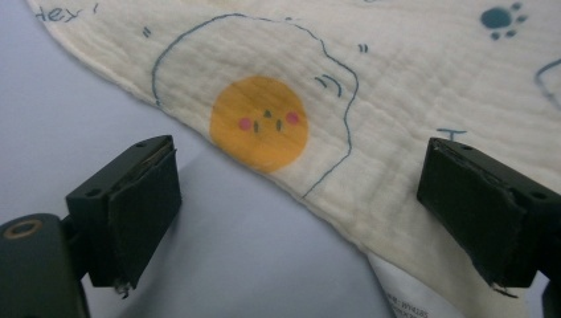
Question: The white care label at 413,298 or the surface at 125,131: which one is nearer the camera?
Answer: the white care label at 413,298

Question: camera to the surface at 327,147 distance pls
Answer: 11.0 centimeters

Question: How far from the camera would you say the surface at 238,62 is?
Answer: 11.6 centimeters

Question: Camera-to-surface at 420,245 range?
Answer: 9.7 centimeters

